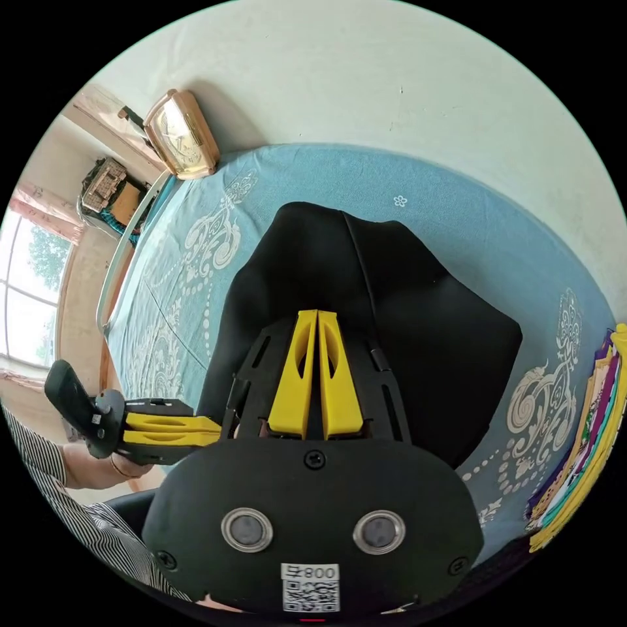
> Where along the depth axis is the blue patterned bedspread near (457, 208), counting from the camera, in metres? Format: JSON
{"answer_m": 0.184}
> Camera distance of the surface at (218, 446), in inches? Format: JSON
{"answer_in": 1.7}
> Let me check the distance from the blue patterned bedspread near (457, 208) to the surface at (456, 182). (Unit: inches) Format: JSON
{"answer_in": 2.4}
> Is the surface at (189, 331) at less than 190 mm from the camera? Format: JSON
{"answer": false}
